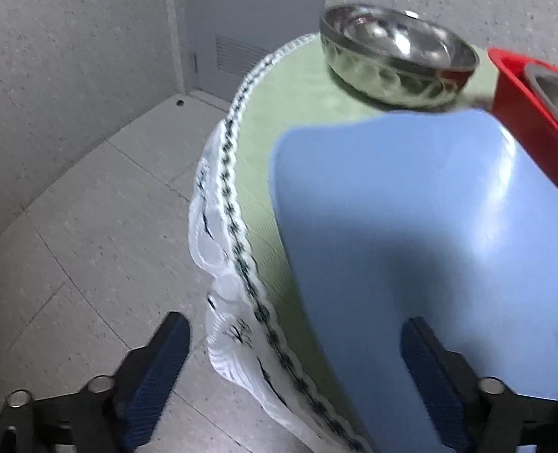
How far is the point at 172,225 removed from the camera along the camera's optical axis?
1.278 meters

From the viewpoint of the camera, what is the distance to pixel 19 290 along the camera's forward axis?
1.064 metres

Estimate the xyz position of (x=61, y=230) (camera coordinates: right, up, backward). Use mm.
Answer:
(-1002, -14, -1263)

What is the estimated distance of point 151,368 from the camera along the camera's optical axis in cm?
7.9

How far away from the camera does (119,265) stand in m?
1.161

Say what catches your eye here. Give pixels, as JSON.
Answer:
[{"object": "green tablecloth", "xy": [252, 182]}, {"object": "patterned steel bowl", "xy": [398, 52]}, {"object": "blue plate", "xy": [440, 245]}]

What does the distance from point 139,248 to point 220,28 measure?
112.2 centimetres

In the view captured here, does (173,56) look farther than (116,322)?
Yes

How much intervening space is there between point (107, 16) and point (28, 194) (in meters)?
0.997

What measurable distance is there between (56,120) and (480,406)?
5.970 ft

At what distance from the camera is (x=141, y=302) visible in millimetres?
1074

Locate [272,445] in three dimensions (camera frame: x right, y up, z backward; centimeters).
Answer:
(-2.8, -63.3, -79.4)

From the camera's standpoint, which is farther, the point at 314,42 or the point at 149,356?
the point at 314,42

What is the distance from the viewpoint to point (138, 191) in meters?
1.394

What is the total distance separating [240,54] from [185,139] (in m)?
0.522

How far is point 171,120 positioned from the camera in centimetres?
172.8

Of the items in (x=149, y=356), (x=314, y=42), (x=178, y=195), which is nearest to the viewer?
(x=149, y=356)

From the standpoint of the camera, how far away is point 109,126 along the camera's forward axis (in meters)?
1.636
